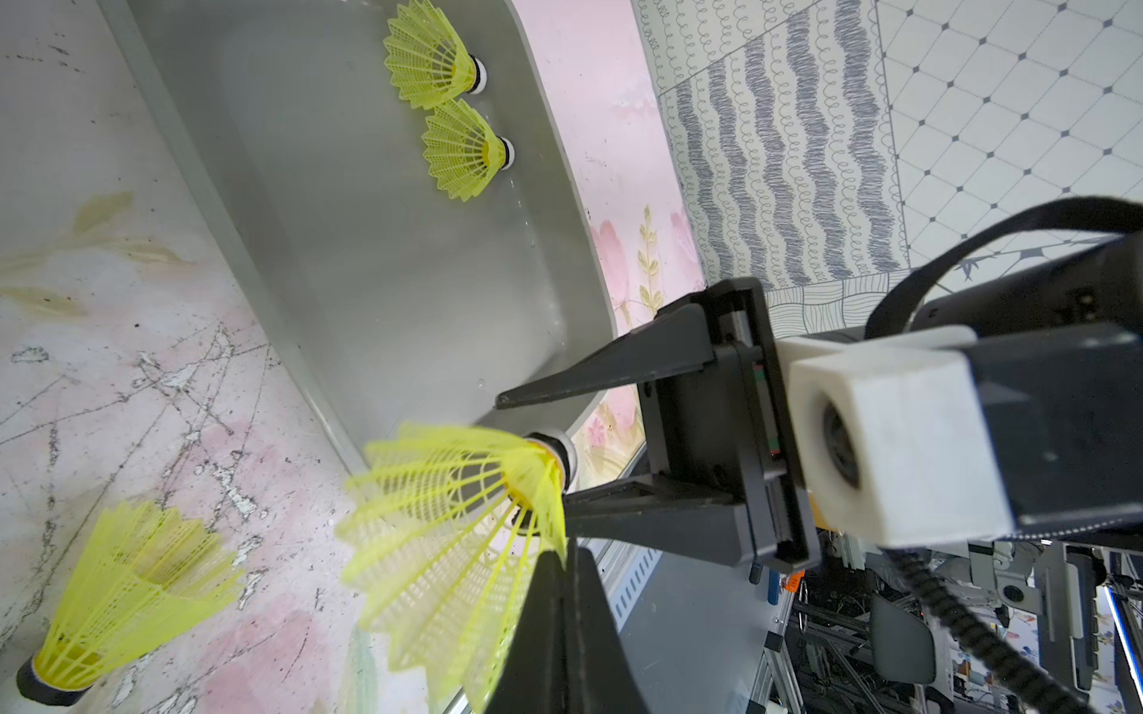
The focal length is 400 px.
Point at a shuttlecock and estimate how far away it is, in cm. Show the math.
Location: (430, 63)
Edge pixels: (393, 84), (457, 34)
Span in pixels = √((457 − 393)² + (84 − 34)²) = 81 px
Real span ≈ 6.2 cm
Distance = focal length × real span / span in pixels = 400 × 6.2 / 81 = 30.6 cm
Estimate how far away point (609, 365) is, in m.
0.142
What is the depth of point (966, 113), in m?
0.472
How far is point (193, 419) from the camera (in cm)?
21.5
